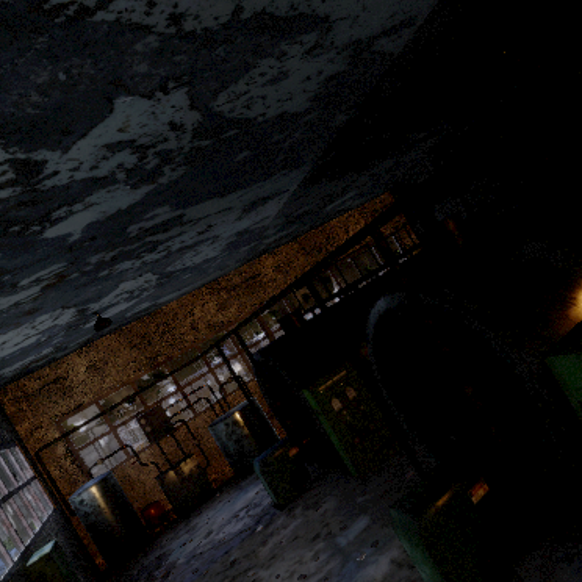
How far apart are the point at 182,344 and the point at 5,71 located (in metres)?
16.4

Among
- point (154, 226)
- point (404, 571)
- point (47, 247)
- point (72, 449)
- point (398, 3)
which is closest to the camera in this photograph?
point (398, 3)

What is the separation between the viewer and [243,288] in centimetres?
2123

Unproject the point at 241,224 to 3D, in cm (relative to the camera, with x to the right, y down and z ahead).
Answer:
(-125, -181, 1384)

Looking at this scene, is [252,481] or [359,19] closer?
[359,19]

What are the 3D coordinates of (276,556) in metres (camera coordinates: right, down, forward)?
(-0.23, 5.46, 10.56)

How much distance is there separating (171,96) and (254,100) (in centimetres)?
151

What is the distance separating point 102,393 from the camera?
18925mm

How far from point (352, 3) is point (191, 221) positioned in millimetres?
6189

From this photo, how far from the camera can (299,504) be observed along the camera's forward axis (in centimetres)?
1250

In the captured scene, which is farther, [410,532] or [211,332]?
[211,332]

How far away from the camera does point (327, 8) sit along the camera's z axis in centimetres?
563

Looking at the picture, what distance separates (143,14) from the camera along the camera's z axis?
14.2ft

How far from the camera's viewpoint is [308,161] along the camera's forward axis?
1140 cm

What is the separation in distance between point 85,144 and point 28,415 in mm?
15021

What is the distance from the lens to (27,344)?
13865 millimetres

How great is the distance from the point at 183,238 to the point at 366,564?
25.5ft

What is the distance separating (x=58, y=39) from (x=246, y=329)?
175ft

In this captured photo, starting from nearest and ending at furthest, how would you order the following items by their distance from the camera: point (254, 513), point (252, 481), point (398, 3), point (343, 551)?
point (398, 3), point (343, 551), point (254, 513), point (252, 481)

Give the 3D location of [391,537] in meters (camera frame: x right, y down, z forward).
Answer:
(1.76, 4.18, 8.43)

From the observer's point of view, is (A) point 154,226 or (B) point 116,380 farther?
(B) point 116,380

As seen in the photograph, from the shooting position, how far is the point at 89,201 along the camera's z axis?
24.1ft

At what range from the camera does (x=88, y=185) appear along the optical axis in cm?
686
